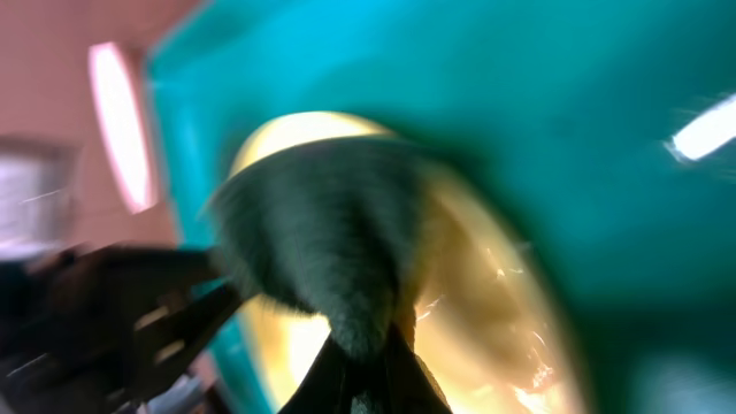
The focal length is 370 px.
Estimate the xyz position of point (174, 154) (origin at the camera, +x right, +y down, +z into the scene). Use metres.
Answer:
(-0.153, -0.041, 0.299)

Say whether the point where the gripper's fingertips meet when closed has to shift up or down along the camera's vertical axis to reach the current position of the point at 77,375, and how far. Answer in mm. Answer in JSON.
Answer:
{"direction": "down", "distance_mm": 37}

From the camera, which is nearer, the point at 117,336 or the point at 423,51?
the point at 423,51

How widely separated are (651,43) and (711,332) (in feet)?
0.186

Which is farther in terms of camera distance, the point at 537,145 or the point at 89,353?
the point at 89,353

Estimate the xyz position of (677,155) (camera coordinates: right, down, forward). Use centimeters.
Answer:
(5.9, -0.9, 6.9)

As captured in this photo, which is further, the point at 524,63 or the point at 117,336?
the point at 117,336

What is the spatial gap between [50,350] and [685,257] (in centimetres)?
20.2

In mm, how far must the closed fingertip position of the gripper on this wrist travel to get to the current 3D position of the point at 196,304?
136

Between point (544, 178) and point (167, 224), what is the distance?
384 millimetres

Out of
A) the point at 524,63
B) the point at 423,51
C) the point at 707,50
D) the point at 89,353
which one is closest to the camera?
the point at 707,50

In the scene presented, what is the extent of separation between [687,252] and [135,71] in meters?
0.409

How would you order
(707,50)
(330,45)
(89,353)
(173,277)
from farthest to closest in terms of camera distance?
(173,277) > (89,353) > (330,45) > (707,50)

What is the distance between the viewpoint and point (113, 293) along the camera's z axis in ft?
0.542

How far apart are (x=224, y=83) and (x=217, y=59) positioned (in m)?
0.014

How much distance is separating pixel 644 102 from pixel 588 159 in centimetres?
1.5

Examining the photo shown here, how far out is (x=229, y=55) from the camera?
0.196 metres

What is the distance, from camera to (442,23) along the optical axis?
3.93 inches

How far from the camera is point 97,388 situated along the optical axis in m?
0.162

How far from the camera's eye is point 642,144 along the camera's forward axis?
0.239 ft

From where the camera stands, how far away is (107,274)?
0.550ft

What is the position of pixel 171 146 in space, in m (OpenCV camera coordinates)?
(-0.155, -0.047, 0.298)

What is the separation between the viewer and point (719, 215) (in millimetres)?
67

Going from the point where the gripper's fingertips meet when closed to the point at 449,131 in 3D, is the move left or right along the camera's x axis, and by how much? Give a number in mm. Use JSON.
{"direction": "right", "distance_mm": 24}

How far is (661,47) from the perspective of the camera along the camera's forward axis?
68 mm

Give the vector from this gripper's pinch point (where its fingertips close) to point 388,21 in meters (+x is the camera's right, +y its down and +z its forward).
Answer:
(0.007, -0.091, 0.019)

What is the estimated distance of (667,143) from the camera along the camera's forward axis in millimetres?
70
